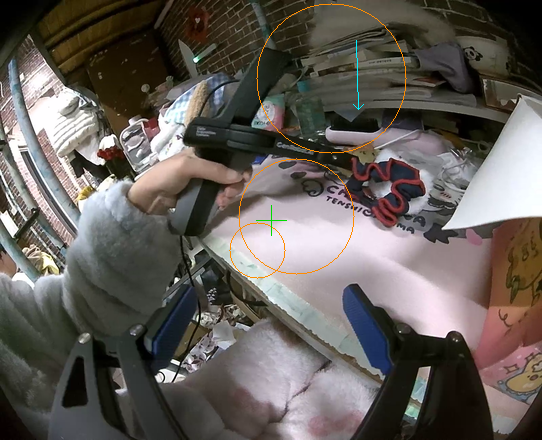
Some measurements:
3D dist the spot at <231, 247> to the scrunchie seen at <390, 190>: 0.165 m.
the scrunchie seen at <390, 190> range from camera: 0.153 m.
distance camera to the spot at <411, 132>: 0.221 m.
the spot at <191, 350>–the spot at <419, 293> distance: 0.899 m.
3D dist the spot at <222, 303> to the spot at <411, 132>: 0.983 m.
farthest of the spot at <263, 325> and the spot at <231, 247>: The spot at <263, 325>.
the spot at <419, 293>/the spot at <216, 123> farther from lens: The spot at <216, 123>.
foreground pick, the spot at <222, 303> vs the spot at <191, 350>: The spot at <191, 350>.
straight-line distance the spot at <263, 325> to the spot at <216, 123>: 0.319 m.
